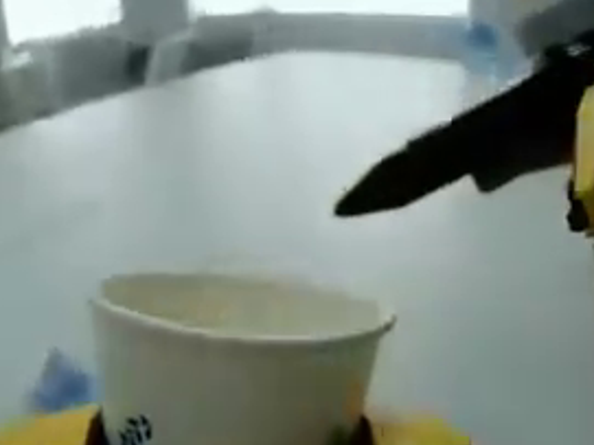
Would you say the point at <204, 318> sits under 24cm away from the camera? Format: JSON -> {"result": true}
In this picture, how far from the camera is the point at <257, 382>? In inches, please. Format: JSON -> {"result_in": 2.8}
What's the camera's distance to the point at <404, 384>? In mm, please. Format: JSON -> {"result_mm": 283}
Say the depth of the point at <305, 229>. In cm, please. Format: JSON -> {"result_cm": 48.0}
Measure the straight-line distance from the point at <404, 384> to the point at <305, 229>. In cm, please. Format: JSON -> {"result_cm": 22.8}
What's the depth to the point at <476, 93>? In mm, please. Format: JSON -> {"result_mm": 1170}
